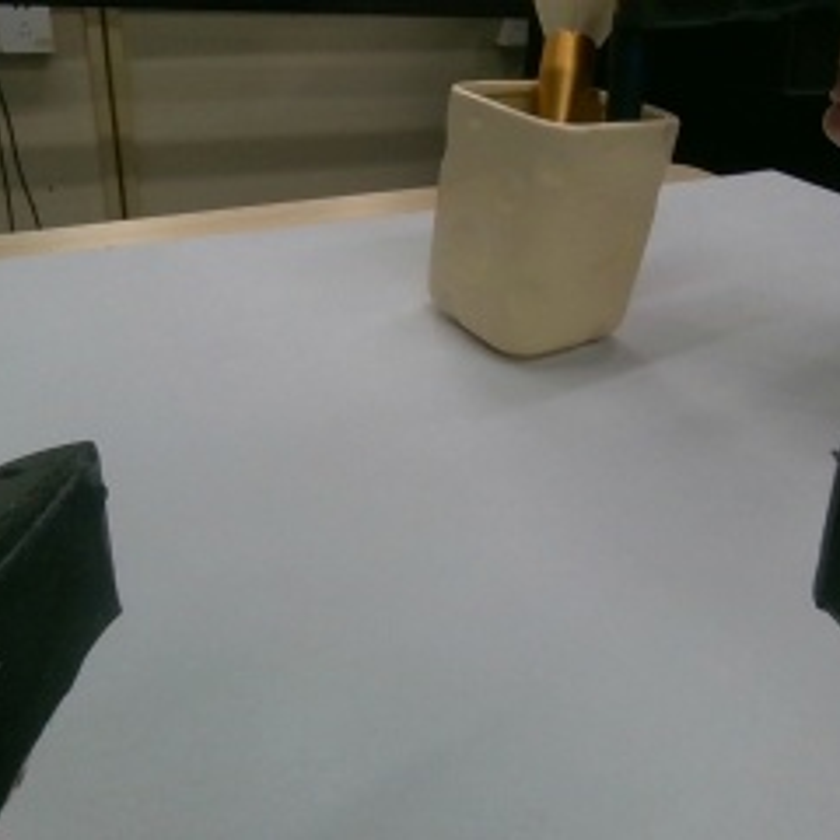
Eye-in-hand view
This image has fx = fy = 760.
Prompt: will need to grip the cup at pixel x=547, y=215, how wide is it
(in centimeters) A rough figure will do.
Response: 9 cm

